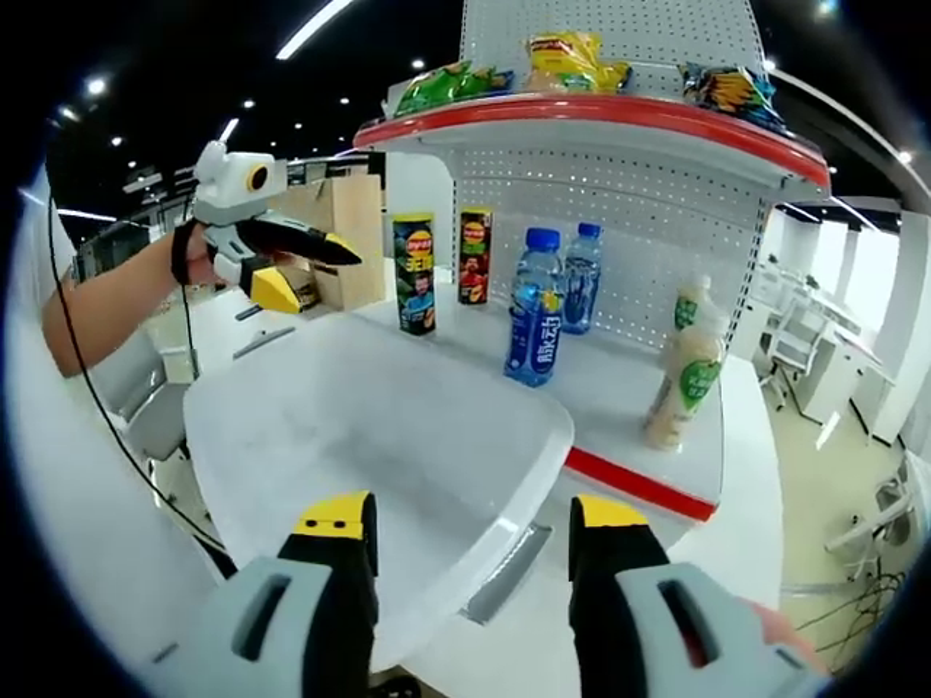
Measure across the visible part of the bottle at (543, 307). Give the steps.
Actual span ~ 6.2 cm
Edge pixels: (512, 305), (562, 309)
Apparent span = sqrt((562 - 512)**2 + (309 - 305)**2) = 50 px
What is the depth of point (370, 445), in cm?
47.4
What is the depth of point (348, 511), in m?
0.084
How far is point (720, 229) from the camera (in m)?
0.393
